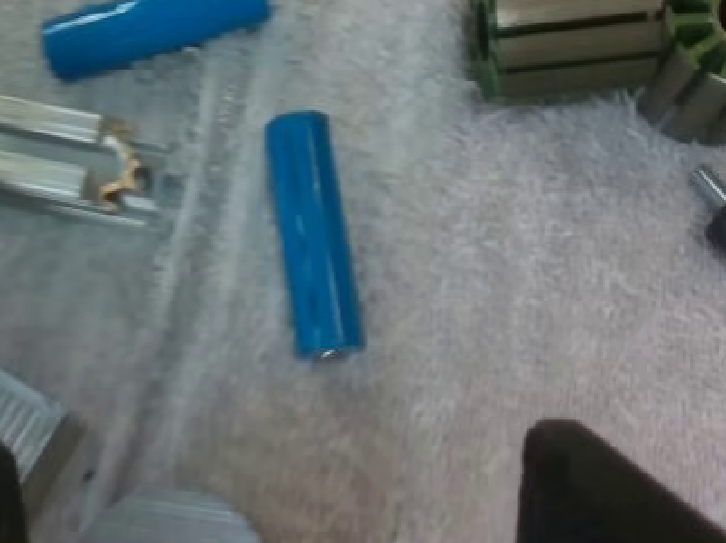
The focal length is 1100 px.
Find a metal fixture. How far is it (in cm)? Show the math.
Pixel: (566, 13)
Endpoints: (468, 32), (660, 8)
Apparent size = √((660 - 468)² + (32 - 8)²) = 193 px
Physical size ≈ 5.1 cm
Distance = focal length × physical size / apparent size = 1100 × 5.1 / 193 = 29.1 cm
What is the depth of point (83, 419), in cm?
28.9
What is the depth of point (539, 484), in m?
0.098
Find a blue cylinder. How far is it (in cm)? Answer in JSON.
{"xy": [112, 35], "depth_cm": 31.0}
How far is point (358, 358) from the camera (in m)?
0.288
